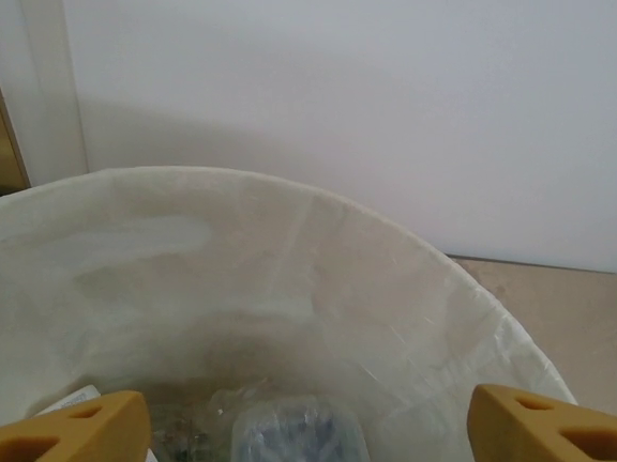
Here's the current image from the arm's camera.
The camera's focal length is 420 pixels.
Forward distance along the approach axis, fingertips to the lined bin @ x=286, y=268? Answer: 12.5 cm
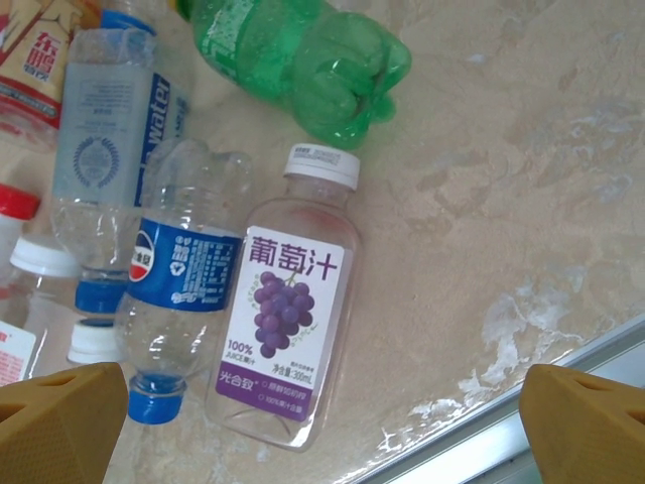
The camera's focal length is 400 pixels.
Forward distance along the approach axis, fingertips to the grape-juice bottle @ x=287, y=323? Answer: 9.5 cm
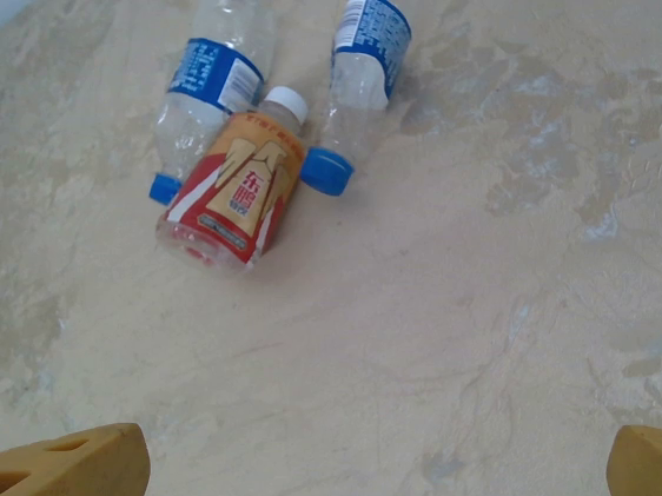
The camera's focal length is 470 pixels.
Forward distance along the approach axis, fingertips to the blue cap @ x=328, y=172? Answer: 20.9 cm
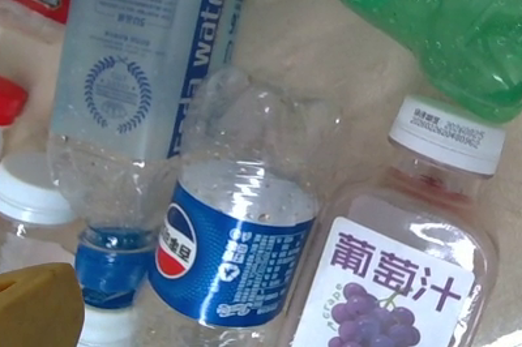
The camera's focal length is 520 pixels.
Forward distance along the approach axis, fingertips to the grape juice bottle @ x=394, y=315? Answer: 6.1 cm
